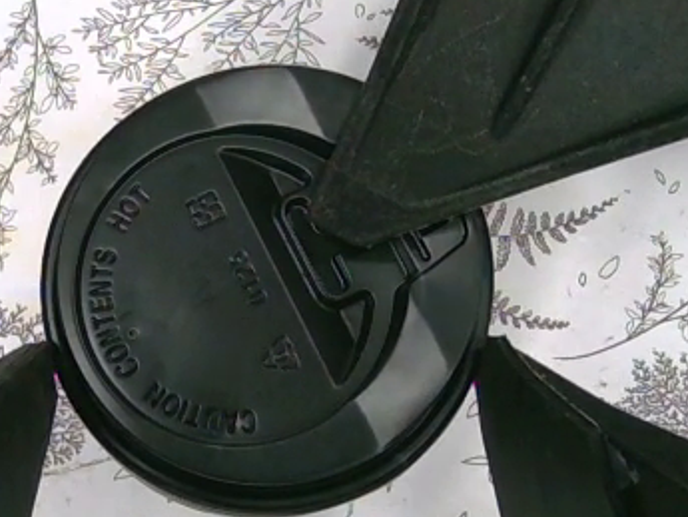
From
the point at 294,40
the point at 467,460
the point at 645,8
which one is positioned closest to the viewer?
the point at 645,8

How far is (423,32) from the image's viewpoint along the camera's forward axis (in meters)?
0.130

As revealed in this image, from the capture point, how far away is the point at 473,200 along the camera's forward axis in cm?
13.6

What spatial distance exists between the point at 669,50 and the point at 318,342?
2.92 inches

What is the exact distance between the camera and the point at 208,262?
144mm

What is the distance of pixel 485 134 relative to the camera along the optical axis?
0.435 ft

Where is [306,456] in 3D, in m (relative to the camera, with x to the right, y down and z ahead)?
(-0.007, 0.035, 0.139)

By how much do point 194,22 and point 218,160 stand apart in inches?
5.20

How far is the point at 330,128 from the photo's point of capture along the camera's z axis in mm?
151

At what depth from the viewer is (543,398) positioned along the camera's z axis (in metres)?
0.117

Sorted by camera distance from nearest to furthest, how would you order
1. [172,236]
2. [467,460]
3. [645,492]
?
[645,492]
[172,236]
[467,460]

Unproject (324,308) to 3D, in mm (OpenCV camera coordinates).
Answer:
(-4, 9, 144)

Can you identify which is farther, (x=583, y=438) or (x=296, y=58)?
(x=296, y=58)

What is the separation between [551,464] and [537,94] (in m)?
0.058

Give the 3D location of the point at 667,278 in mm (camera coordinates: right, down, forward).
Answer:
(100, 6, 253)

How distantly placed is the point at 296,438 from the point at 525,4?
82 mm

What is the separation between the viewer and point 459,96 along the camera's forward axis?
13.2 cm

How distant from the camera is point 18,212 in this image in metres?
0.250

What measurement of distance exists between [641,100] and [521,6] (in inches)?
0.93

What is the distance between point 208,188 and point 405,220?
3.8 centimetres

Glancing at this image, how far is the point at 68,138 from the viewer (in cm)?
25.4

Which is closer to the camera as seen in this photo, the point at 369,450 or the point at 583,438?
the point at 583,438

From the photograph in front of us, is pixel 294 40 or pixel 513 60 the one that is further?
pixel 294 40
